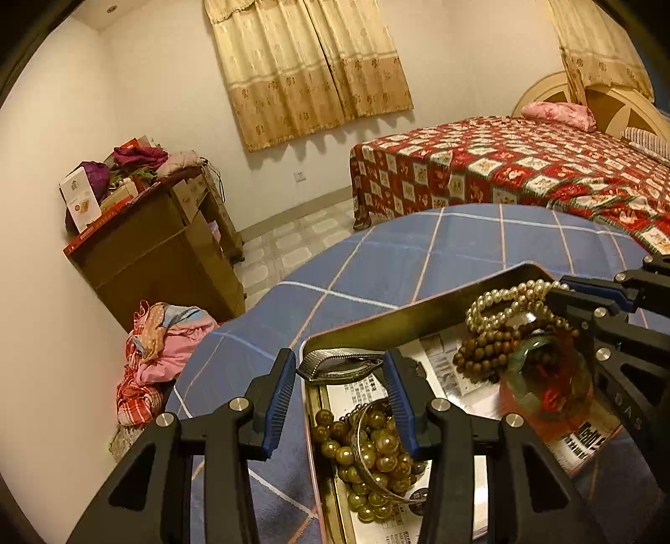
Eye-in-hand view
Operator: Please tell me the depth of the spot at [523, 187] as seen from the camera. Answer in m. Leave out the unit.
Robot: 0.410
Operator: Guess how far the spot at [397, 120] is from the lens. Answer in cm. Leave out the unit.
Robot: 195.4
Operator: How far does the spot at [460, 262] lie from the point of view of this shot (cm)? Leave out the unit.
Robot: 25.7
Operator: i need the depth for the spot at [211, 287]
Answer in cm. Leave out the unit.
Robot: 99.9
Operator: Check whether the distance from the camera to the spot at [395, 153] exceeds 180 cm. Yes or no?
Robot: no
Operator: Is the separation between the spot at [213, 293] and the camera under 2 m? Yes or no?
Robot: yes
